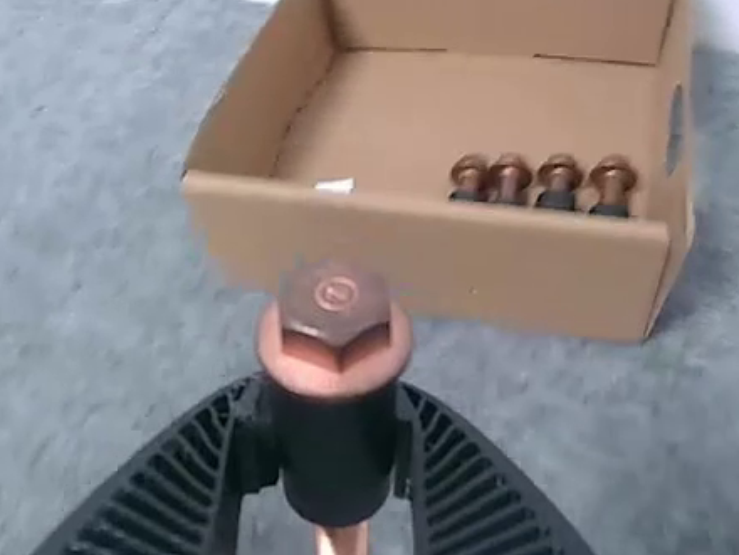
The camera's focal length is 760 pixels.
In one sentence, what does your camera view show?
Black ribbed gripper fingers hold a copper-coloured hex bolt with a black sleeve, in front of an open cardboard box with four similar bolts inside, on a grey surface.
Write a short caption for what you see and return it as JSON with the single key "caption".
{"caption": "A gripper holds a copper-coloured bolt with a black sleeve in front of an open cardboard box."}
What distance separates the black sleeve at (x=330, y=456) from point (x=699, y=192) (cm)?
Approximately 29.0 centimeters.
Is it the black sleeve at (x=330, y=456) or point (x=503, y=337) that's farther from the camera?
Point (x=503, y=337).
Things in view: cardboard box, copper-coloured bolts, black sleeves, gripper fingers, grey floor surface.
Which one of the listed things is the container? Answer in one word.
Box
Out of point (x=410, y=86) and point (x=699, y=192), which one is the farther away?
Point (x=410, y=86).
